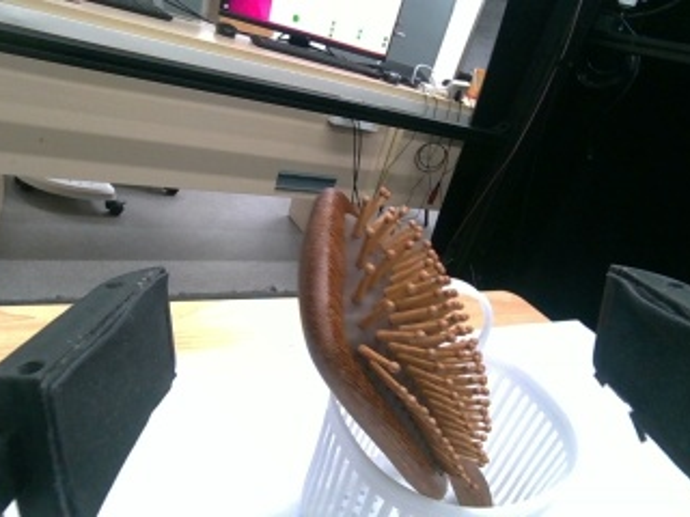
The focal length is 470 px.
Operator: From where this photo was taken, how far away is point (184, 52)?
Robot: 1151 millimeters.
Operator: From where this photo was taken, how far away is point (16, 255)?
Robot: 1376 millimeters.
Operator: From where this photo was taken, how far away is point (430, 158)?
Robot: 1681 millimeters.
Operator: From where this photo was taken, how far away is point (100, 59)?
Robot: 831 millimeters.
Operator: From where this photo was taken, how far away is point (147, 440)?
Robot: 273 millimeters.
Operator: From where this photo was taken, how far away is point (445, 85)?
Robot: 1711 millimeters.
